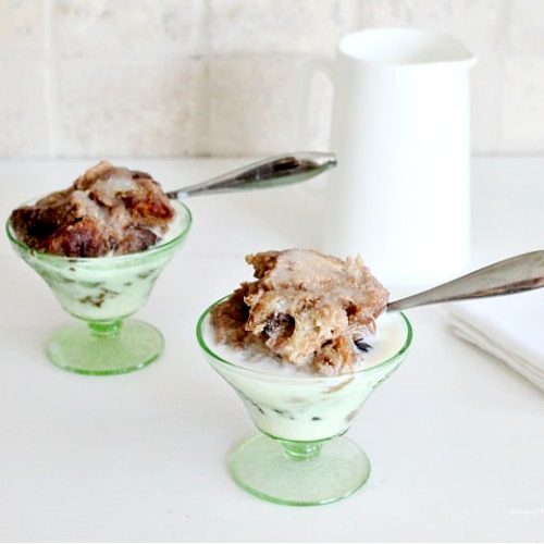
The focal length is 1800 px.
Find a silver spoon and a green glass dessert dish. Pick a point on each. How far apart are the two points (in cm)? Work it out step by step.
Silver spoon: pixel (262, 175), depth ≈ 99.6 cm
Green glass dessert dish: pixel (303, 421), depth ≈ 80.9 cm
Gap in the image plane ≈ 12.2 cm
Depth gap = 99.6 − 80.9 = 18.7 cm
Straight-line distance = √(gap in the image plane² + depth gap²) = √(12.2² + 18.7²) = 22.3 cm
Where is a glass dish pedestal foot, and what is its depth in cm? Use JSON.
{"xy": [299, 469], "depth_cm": 85.3}
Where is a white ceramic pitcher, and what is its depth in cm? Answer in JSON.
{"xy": [400, 155], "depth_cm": 100.5}
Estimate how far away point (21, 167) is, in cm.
121.3
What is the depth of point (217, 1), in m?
1.18
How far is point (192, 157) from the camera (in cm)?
123.4
